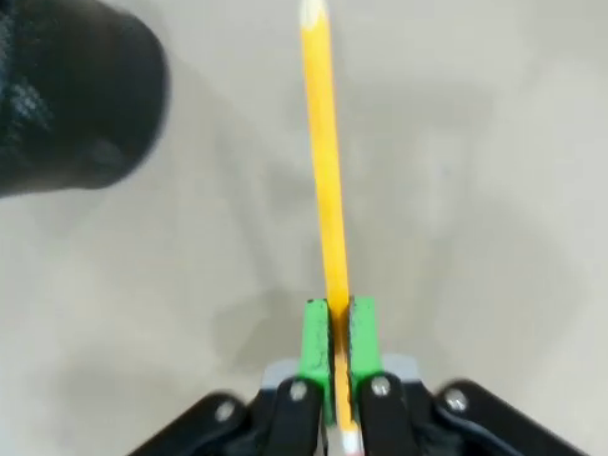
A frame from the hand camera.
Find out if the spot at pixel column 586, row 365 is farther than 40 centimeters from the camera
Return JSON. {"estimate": false}
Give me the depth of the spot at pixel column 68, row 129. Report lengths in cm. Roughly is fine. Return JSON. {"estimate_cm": 12}
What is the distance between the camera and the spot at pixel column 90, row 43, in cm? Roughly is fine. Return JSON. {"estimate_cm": 12}
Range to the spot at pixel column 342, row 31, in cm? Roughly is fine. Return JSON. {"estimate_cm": 16}
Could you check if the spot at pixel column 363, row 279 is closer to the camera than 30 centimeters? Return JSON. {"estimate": true}
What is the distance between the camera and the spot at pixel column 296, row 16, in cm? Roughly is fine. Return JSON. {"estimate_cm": 17}
